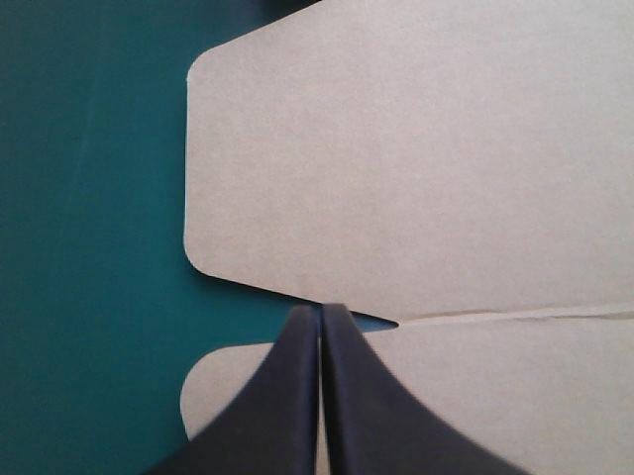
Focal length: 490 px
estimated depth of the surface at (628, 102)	8.5 inches
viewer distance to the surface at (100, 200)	9.6 inches
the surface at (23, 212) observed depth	9.9 inches
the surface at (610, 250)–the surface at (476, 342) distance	2.6 inches
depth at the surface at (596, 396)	7.1 inches
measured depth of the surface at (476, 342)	7.6 inches
